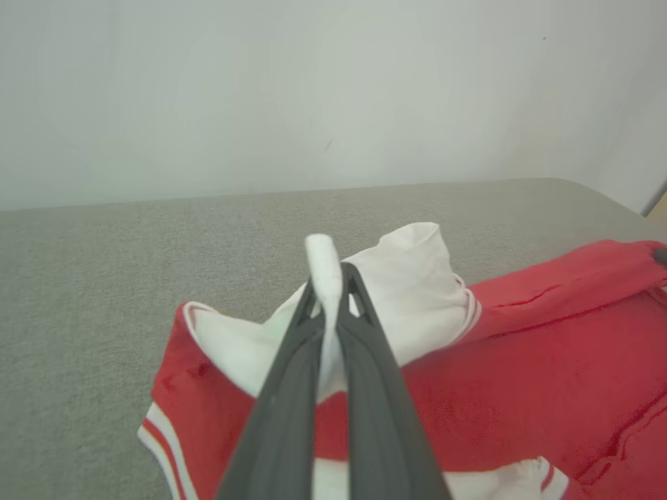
Input: distance camera pixel column 149, row 471
Give it in centimeters. Round it. Say it as you would aloud.
Output: fourteen centimetres
Input: Estimate how far from the lens pixel column 477, row 249 is. Give it in centimeters. Round it. Say it as you would aloud.
Output: thirty-three centimetres
Input: Compute the norm of the vector from pixel column 95, row 221 to pixel column 149, row 471. Give it in centimeters. Round it. Say it as you would aloud.
Output: twenty-three centimetres
Input: In terms of depth, which comes first from the camera: pixel column 174, row 37 or pixel column 95, row 221?
Output: pixel column 95, row 221
Input: How much further away from here is pixel column 253, row 151 than pixel column 160, row 235 in centimeters? Round it. Say it as you would aloud.
Output: twenty-two centimetres
Input: Measure pixel column 253, row 151 to pixel column 477, row 249, straight line. Give it in centimeters. Round it. Say it as you would aloud.
Output: thirty-four centimetres
Input: What is the direct line distance between pixel column 372, row 68 and pixel column 174, row 37 in centimeters? Round it. Say it as you would aloud.
Output: twenty-six centimetres
Input: what depth is pixel column 372, row 68 at
Give it in centimeters. Round it. Say it as you would aloud.
Output: forty-nine centimetres
